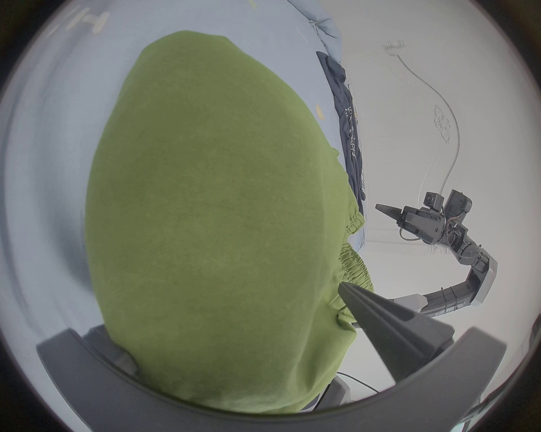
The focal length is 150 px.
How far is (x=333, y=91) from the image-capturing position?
1.100 ft

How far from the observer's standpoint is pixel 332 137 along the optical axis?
29.4 centimetres

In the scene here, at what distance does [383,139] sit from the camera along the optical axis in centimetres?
64.7

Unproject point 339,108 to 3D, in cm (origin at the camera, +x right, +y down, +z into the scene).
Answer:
(20.7, -32.5, 35.3)

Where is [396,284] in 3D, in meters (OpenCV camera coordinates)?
(0.754, 0.414, 0.651)

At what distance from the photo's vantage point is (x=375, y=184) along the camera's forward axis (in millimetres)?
719

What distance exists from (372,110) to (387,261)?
0.922m

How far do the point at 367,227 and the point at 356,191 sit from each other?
0.484 m

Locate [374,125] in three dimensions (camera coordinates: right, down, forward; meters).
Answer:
(0.620, -0.544, 0.665)

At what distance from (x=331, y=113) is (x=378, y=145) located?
0.617 m

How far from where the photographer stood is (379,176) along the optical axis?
701mm

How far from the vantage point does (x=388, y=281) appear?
68.2 centimetres

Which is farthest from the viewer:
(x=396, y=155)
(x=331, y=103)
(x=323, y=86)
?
(x=396, y=155)

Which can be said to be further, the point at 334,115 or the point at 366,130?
the point at 366,130

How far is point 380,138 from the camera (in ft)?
2.155

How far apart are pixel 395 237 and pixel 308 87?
86.1cm

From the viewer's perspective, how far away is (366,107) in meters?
0.679

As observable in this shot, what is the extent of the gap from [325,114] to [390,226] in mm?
752

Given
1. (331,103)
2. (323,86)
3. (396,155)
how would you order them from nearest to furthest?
(323,86)
(331,103)
(396,155)

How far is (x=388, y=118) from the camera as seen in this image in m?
0.602

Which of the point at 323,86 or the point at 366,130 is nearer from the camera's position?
the point at 323,86

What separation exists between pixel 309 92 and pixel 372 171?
2.437 feet

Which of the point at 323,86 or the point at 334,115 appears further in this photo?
the point at 334,115
